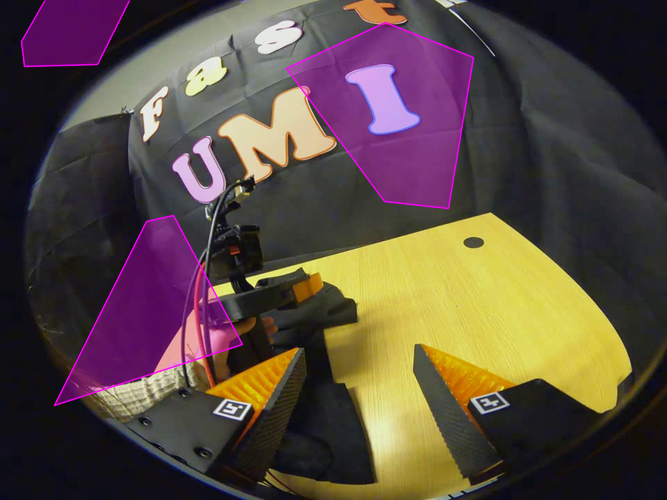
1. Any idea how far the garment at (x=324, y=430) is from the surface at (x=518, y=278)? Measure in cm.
From the garment at (x=324, y=430) to the surface at (x=518, y=278) it is 48.2 centimetres.
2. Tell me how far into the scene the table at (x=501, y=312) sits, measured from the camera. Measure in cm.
From where the picture was taken, the table at (x=501, y=312) is about 31.2 centimetres away.
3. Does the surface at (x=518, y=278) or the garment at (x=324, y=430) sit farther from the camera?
In terms of distance to the camera, between the surface at (x=518, y=278) and the garment at (x=324, y=430) the larger belongs to the surface at (x=518, y=278).
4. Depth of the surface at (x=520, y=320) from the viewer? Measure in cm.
The camera sees the surface at (x=520, y=320) at a depth of 27.7 centimetres.
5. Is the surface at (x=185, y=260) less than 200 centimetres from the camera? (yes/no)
yes
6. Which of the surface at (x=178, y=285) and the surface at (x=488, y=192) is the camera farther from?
Of the surface at (x=178, y=285) and the surface at (x=488, y=192), the more remote from the camera is the surface at (x=178, y=285).
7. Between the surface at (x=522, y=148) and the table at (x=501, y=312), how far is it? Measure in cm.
Between the table at (x=501, y=312) and the surface at (x=522, y=148), the distance is 63.9 centimetres.
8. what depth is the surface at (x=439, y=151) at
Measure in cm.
The distance between the lens and the surface at (x=439, y=151) is 58.5 centimetres.
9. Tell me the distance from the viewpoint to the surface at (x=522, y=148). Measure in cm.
Along the camera's viewing axis, the surface at (x=522, y=148) is 48.8 centimetres out.
